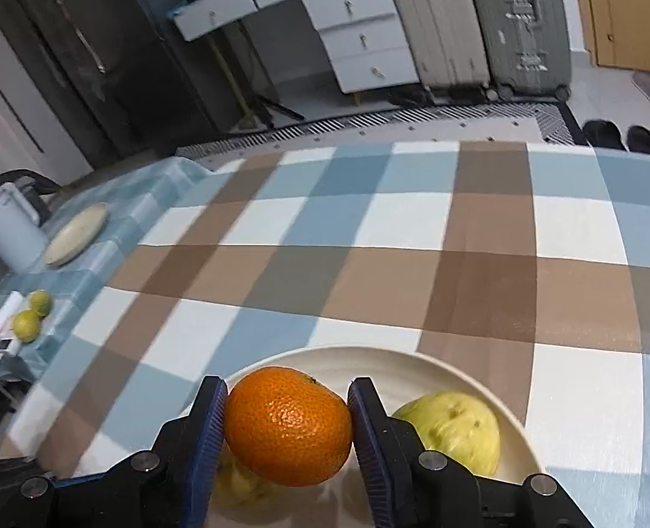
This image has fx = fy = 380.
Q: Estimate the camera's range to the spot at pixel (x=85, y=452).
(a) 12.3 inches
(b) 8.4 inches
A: b
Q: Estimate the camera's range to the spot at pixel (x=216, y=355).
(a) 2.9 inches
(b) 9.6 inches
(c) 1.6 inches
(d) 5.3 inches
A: b
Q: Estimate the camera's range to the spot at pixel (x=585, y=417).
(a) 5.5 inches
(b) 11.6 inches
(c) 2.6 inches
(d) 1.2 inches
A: a
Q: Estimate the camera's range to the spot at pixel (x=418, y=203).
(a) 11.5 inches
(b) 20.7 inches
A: a
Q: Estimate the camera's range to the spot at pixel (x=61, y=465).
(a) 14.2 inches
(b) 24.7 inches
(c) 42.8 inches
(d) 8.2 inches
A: d
